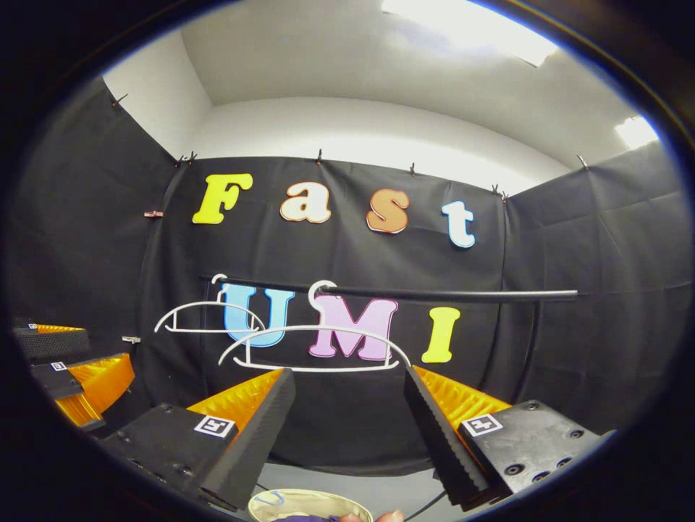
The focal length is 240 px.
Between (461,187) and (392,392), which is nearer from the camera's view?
(392,392)

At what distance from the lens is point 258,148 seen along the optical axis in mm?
1439

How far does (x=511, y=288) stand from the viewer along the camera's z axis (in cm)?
101.3

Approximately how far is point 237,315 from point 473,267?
1.13 meters

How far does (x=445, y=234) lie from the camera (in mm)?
1056

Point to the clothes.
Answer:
(307, 518)

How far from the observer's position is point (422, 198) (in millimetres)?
1090

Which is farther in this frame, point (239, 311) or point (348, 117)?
point (348, 117)

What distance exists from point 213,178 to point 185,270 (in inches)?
21.49

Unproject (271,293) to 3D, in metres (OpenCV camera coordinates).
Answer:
(-0.310, 0.151, 0.897)

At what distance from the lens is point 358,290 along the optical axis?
38.2cm

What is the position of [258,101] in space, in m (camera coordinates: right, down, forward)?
(-0.821, -1.668, 1.544)

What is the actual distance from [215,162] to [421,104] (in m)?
1.89

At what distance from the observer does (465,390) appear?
9.5cm

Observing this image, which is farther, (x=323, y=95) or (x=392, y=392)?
(x=323, y=95)

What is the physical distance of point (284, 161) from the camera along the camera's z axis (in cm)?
106.7

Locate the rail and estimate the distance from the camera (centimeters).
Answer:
(448, 295), 30.4 centimeters

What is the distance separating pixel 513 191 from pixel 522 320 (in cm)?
97.5

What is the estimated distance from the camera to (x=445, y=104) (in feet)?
5.18
